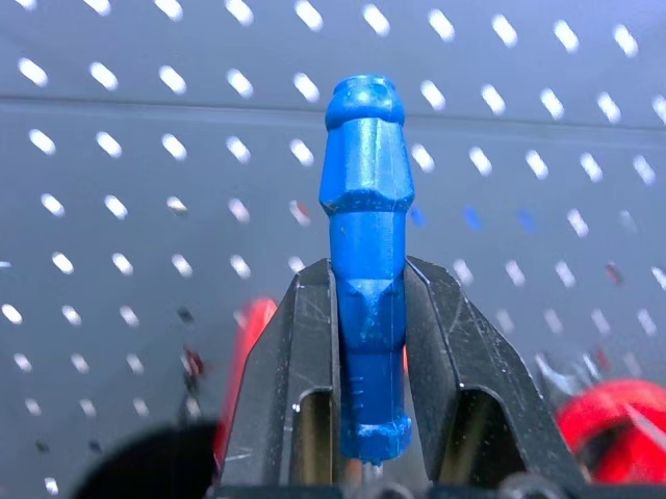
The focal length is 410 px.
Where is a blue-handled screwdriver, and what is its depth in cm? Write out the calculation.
Pixel: (366, 229)
Opposite edges: (367, 76), (367, 460)
Span in pixels = 460 - 76 = 384 px
True span ≈ 8.9 cm
Distance from the camera = focal length * true span / span in pixels = 410 * 8.9 / 384 = 9.5 cm
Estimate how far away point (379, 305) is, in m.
0.088
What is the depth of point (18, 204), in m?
0.173
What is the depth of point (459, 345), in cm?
6.7
